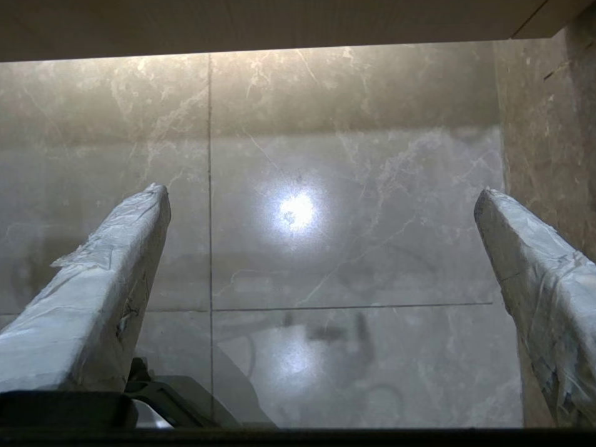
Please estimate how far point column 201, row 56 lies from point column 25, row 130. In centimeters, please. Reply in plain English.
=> Straight-line distance, point column 201, row 56 to point column 25, row 130: 39.6 cm.
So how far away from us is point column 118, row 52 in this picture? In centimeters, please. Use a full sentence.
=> Seen from the camera, point column 118, row 52 lies at a depth of 59.7 cm.
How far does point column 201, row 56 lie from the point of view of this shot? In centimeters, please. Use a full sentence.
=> The range from the camera to point column 201, row 56 is 83.0 cm.
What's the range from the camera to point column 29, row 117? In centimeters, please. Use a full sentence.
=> Point column 29, row 117 is at a depth of 82.4 cm.
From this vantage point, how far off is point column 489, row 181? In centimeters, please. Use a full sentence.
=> Point column 489, row 181 has a depth from the camera of 79.8 cm.
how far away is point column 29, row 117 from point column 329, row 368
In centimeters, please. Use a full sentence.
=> The actual distance between point column 329, row 368 and point column 29, row 117 is close to 79.4 cm.
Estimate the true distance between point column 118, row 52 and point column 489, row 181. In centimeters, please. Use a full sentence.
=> The vector from point column 118, row 52 to point column 489, row 181 has a length of 69.6 cm.
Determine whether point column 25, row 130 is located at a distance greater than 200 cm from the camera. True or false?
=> false
